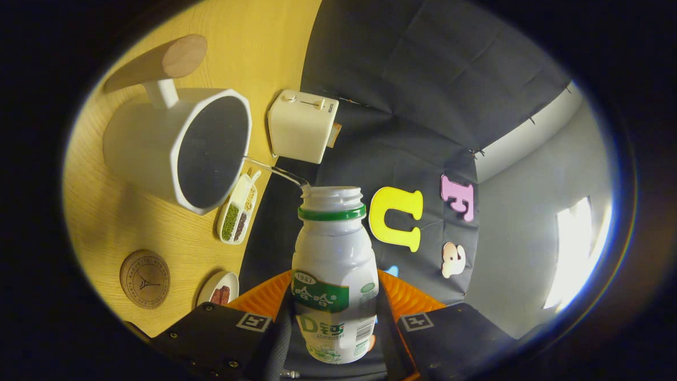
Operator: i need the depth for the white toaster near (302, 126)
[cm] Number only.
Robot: 51.9
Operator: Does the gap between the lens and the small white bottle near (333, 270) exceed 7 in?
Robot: No
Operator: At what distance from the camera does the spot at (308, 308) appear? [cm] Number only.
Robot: 9.1
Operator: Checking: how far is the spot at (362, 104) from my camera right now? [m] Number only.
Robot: 1.061
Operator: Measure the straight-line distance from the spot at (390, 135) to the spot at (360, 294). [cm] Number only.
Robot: 119.8
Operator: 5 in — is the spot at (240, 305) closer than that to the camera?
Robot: Yes
